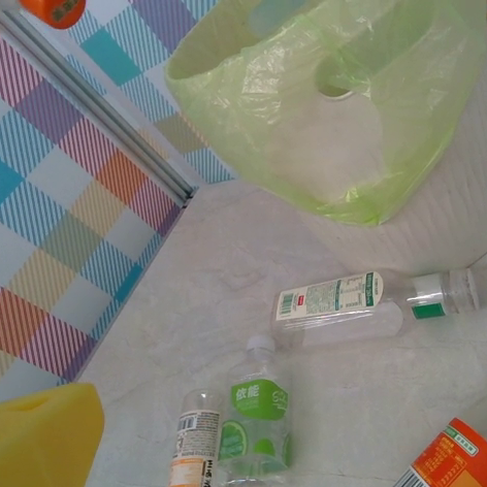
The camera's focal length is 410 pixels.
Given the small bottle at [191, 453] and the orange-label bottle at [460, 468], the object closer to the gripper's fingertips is the orange-label bottle.
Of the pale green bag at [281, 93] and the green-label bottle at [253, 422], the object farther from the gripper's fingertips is the green-label bottle.
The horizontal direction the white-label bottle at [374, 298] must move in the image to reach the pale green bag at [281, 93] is left.
